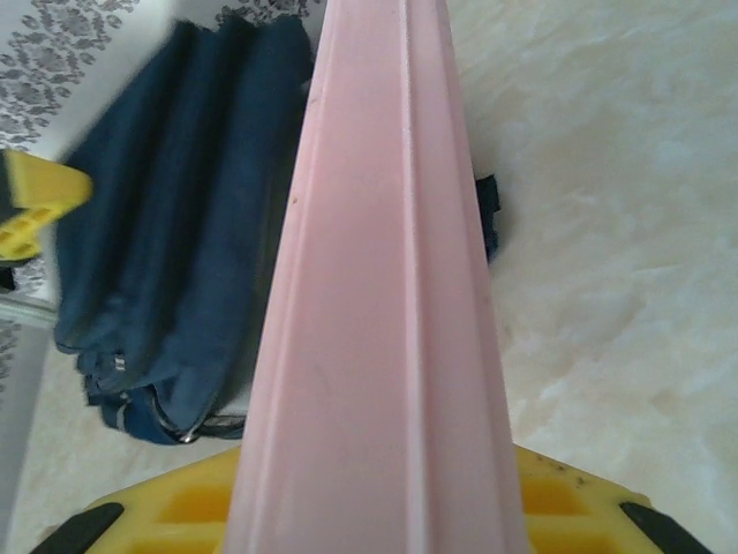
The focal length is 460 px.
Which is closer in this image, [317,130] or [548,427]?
[317,130]

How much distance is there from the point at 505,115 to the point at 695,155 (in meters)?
0.131

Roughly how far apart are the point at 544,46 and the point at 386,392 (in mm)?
360

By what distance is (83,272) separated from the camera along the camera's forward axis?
251 mm

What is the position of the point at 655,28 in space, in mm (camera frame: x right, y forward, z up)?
(181, 284, 161)

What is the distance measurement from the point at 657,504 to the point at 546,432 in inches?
2.29

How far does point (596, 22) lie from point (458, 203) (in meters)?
0.328

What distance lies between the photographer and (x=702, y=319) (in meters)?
0.220

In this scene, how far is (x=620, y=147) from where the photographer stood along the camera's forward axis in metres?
0.274

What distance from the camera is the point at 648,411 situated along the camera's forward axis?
22.2 centimetres

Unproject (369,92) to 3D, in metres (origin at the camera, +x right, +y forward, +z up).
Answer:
(0.000, 0.085, 0.035)

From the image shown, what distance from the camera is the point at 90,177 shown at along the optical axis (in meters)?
0.269

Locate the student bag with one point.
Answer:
[173,230]

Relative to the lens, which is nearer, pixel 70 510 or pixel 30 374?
pixel 70 510

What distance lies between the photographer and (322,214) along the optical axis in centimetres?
7.0

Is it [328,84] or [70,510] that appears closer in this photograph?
[328,84]

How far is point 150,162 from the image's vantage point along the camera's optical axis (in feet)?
0.926

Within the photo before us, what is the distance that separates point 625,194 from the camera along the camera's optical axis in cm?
26.3
